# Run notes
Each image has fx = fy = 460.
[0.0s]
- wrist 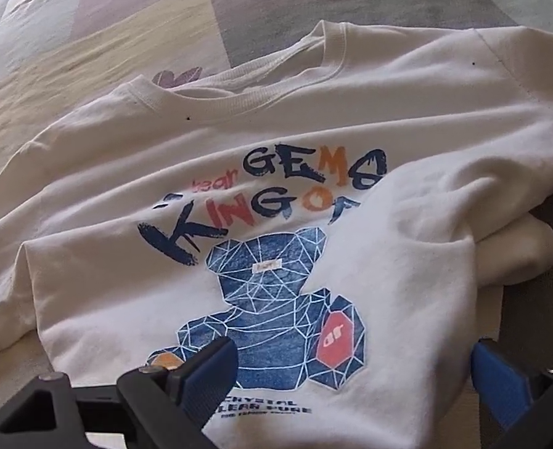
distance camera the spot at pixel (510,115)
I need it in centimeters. 23.7 cm.
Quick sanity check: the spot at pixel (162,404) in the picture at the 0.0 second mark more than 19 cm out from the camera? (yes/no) No.
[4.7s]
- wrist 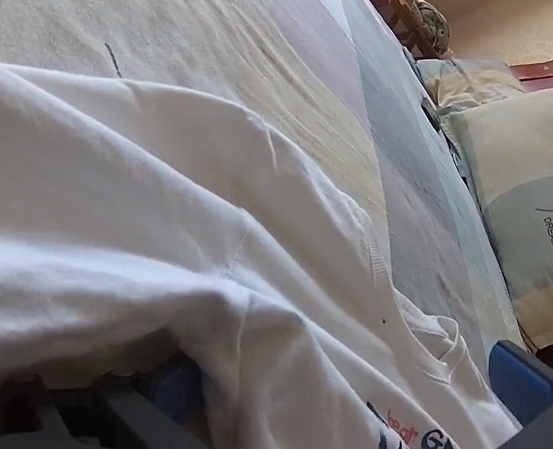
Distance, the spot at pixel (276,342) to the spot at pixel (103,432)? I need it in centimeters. 6.6 cm.
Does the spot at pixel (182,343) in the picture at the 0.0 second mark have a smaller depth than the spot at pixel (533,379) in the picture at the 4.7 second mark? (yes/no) No.
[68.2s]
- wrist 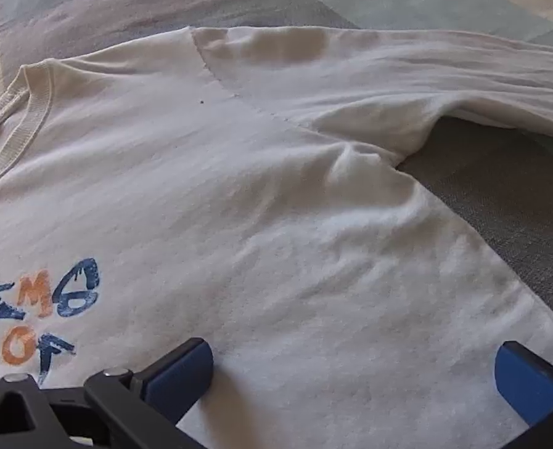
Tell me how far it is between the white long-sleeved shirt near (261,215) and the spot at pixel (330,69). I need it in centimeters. 11.4 cm.
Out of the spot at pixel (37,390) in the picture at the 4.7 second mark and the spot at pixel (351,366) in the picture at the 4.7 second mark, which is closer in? The spot at pixel (37,390) in the picture at the 4.7 second mark.
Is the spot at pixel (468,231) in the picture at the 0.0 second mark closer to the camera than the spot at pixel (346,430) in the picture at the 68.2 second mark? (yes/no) No.
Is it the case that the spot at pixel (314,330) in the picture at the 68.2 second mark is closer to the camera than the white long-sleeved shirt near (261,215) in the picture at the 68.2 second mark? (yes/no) Yes.
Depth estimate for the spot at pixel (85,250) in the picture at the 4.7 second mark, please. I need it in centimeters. 11.5 cm.
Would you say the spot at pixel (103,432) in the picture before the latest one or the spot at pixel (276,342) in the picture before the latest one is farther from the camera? The spot at pixel (276,342) in the picture before the latest one.
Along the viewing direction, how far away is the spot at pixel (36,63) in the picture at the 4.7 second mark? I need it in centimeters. 14.1 cm.
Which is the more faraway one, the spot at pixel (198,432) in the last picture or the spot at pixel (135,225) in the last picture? The spot at pixel (135,225) in the last picture.
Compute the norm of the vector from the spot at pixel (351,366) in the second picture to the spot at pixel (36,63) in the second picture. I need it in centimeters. 19.0 cm.
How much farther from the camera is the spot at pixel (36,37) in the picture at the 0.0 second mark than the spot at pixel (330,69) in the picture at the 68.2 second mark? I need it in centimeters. 24.7 cm.
